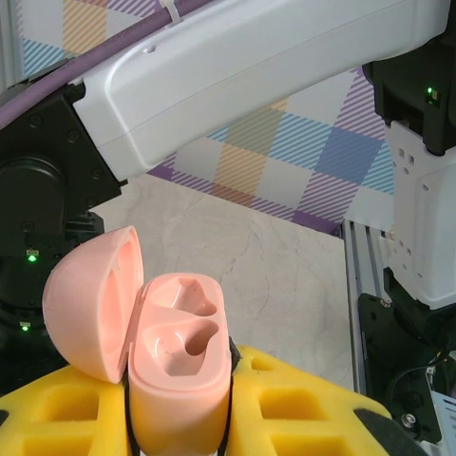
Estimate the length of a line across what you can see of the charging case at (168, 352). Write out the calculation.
Real span ~ 4.4 cm
Opposite edges: (78, 247), (226, 420)
Span in pixels = sqrt((226 - 78)**2 + (420 - 247)**2) = 228 px
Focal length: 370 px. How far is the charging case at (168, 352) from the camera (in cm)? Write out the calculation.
Distance from the camera = focal length * real span / span in pixels = 370 * 4.4 / 228 = 7.1 cm
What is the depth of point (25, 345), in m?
0.251
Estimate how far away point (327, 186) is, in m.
0.701
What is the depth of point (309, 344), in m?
0.459
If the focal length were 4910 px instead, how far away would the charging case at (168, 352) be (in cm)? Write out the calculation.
Distance from the camera = focal length * real span / span in pixels = 4910 * 4.4 / 228 = 94.8 cm
